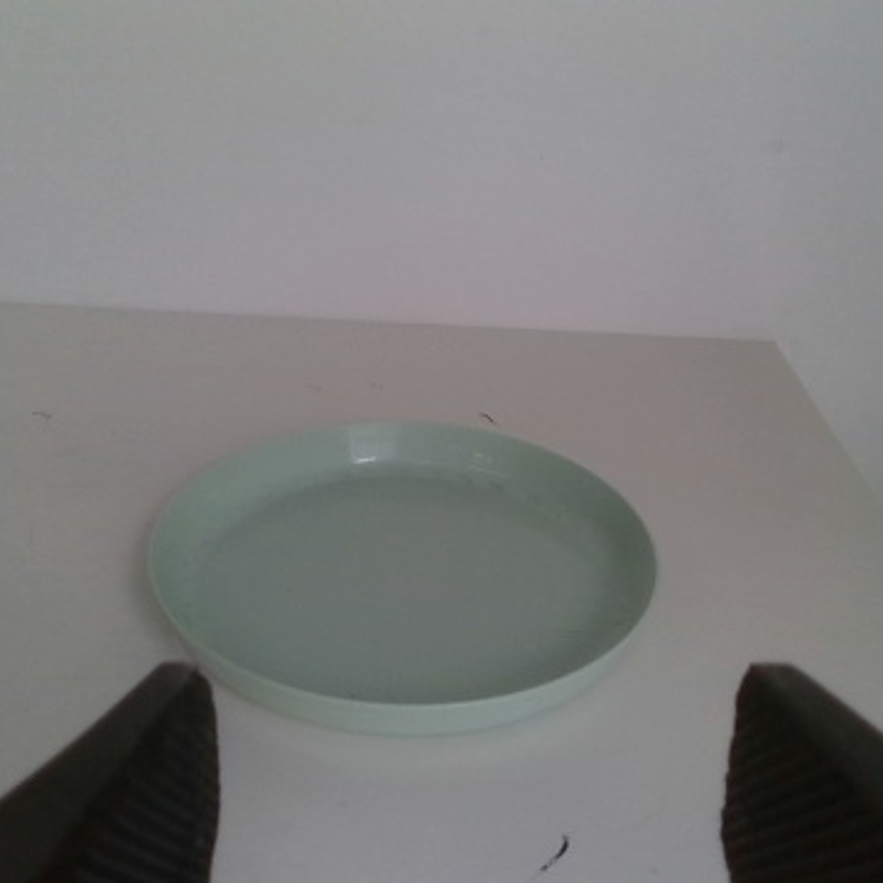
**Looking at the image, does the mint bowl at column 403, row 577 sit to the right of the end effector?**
no

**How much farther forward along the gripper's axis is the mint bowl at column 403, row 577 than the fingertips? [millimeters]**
278 millimetres

